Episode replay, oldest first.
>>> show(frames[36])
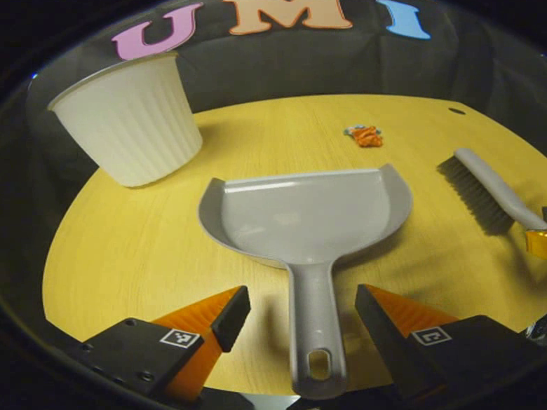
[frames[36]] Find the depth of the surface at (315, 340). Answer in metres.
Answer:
around 0.108 m
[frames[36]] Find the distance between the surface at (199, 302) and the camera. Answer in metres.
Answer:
around 0.115 m
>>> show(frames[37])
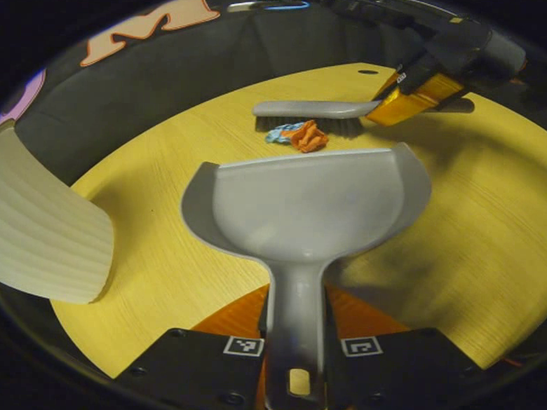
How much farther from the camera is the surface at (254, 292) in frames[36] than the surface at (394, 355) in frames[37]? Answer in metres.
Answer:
0.128 m
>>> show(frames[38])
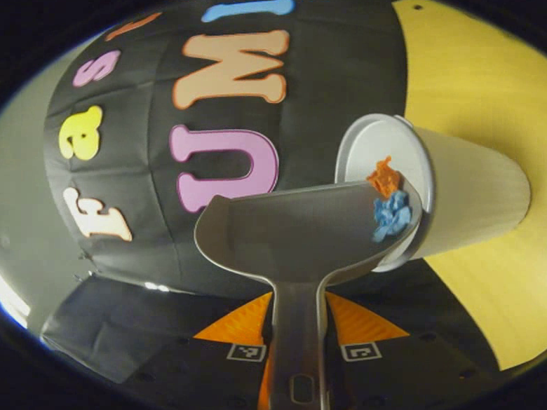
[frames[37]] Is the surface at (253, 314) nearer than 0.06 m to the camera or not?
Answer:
no
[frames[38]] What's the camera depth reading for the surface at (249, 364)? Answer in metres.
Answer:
around 0.057 m
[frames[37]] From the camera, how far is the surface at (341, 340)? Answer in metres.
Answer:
around 0.067 m
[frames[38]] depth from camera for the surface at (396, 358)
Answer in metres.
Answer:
around 0.049 m
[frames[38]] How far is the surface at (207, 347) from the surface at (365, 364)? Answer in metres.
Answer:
around 0.058 m
